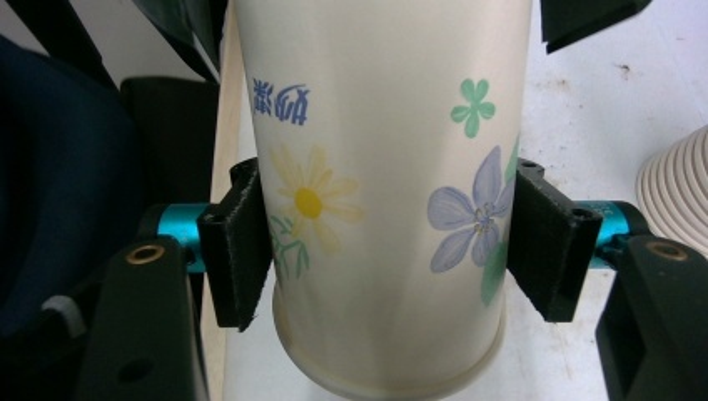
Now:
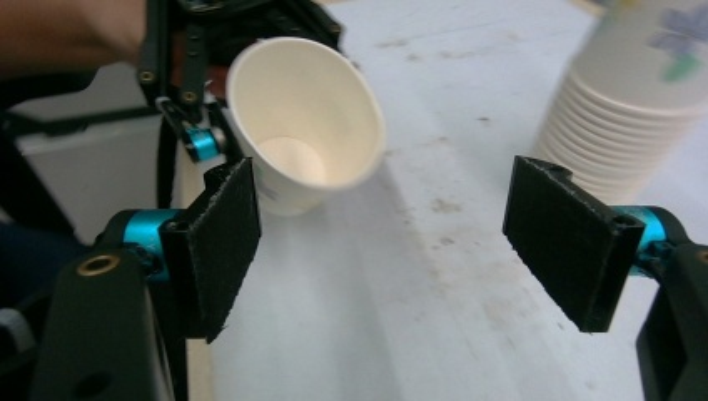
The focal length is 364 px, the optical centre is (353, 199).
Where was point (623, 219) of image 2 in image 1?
on the gripper
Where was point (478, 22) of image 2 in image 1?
out of view
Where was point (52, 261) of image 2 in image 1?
[69, 110]
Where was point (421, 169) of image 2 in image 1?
[524, 119]
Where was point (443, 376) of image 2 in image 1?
[481, 385]
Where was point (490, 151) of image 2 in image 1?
[619, 117]
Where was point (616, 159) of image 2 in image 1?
out of view
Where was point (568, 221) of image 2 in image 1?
on the gripper
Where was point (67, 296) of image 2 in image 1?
on the gripper
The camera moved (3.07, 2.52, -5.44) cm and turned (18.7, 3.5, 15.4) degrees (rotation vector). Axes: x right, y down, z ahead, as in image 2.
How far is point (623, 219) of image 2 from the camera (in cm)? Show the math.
Same point in image 1: it moves with the camera, so can't triangulate
Estimated depth ≈ 7.5 cm
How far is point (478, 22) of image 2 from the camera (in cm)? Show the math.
Same point in image 1: out of view, so can't triangulate
Estimated depth ≈ 46.7 cm
